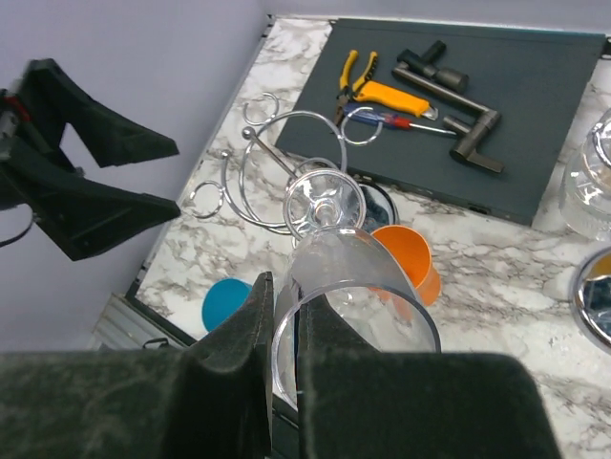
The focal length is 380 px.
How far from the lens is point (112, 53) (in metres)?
0.650

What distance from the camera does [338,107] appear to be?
2.139 ft

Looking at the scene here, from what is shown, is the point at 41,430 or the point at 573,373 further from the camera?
the point at 573,373

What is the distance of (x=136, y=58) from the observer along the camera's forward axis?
689 millimetres

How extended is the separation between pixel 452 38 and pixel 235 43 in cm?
48.9

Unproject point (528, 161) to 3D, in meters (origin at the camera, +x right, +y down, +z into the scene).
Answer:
(0.302, -0.097, 0.508)

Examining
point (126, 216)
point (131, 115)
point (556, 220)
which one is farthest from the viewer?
point (131, 115)

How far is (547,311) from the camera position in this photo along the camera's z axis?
48.7 centimetres

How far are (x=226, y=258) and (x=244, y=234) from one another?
58 millimetres

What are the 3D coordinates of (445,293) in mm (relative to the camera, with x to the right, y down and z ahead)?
(200, 89, 545)

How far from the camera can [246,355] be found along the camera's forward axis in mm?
72

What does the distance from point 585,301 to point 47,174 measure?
22.63 inches

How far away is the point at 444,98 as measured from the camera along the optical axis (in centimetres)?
57.4

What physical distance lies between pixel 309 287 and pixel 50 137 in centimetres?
28.2

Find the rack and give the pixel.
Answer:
(278,158)

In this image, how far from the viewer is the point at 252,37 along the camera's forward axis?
0.893 meters

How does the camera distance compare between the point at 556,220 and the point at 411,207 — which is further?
the point at 411,207

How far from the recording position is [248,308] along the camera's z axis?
0.105 metres

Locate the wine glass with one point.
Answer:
(353, 259)
